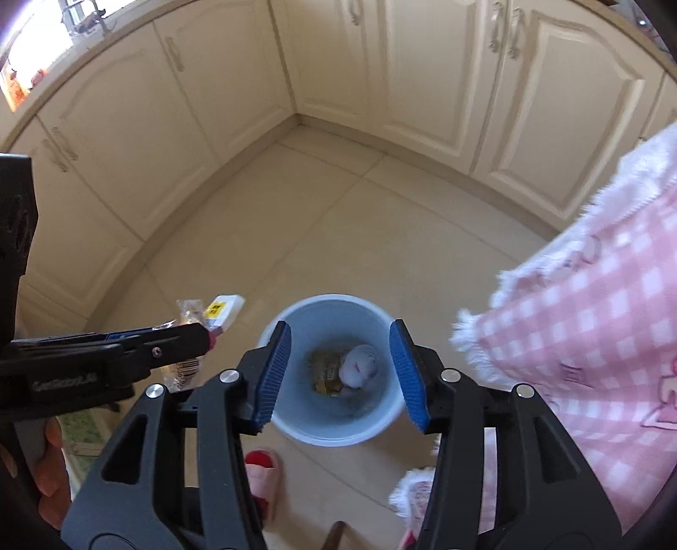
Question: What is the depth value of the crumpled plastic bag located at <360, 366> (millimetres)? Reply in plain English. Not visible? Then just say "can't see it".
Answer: Seen from the camera, the crumpled plastic bag located at <360, 366> lies at a depth of 528 mm.

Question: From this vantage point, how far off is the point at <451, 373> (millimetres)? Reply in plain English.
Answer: Judging by eye, the point at <451, 373> is 77 mm from the camera.

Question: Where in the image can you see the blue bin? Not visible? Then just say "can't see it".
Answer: <381, 417>

